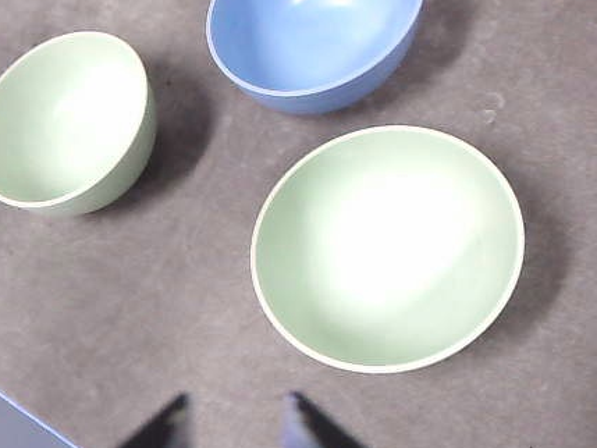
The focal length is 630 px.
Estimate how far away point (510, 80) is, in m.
0.39
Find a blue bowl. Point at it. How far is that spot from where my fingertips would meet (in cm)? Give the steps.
Where the fingertips would meet: at (240, 408), depth: about 13.4 cm
Blue bowl: at (316, 24), depth: about 44.3 cm
Ahead = object depth - fingertip depth = 44.3 - 13.4 = 30.9 cm
Right of the fingertips: about 5.3 cm
Down from the fingertips: about -21.1 cm
Distance = sqrt(ahead^2 + right^2 + down^2) = sqrt(30.9^2 + 5.3^2 + (-21.1)^2) = 37.8 cm
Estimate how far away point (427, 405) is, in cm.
34.0
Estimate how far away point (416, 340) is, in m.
0.33
